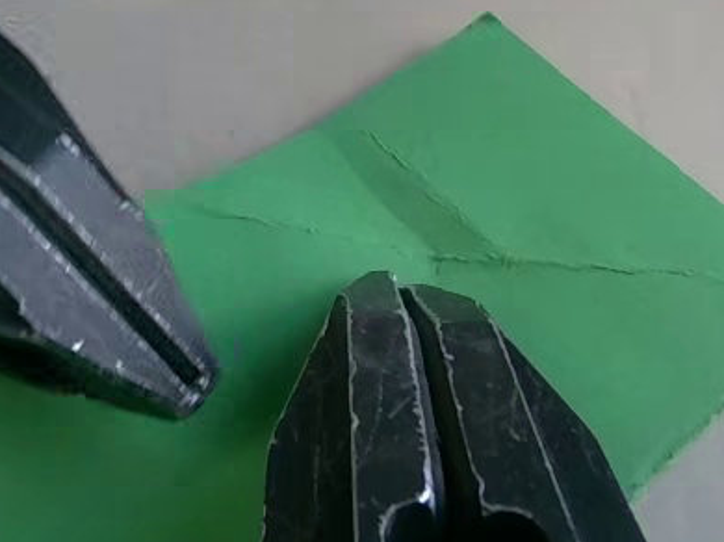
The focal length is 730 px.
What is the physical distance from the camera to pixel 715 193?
118mm

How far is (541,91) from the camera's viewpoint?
0.129m

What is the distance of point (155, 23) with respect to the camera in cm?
13.8

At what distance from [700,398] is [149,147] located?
92 mm

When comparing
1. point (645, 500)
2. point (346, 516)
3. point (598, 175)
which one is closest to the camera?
point (346, 516)

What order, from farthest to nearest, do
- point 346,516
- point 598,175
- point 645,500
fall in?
point 598,175 → point 645,500 → point 346,516

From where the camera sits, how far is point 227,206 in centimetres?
11.4

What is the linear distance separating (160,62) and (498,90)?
0.205ft

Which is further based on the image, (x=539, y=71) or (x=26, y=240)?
(x=539, y=71)

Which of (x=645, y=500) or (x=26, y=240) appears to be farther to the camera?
(x=645, y=500)

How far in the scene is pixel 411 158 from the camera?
4.73 inches

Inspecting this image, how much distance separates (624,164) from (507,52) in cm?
3.1

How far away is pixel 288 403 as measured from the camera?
7.6cm

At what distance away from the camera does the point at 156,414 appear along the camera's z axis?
0.081 meters

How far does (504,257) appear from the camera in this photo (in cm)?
10.8

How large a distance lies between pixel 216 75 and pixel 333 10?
0.093ft

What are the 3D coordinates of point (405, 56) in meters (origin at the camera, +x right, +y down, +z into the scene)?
(0.008, -0.041, 0.135)

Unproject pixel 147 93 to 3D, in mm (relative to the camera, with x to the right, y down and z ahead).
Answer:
(-38, -32, 128)

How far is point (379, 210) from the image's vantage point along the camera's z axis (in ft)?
0.374

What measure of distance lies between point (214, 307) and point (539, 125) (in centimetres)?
6.3

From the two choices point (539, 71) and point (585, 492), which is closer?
point (585, 492)

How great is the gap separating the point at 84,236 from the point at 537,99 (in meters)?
0.085

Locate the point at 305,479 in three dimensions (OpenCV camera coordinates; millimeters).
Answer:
(-5, 18, 65)
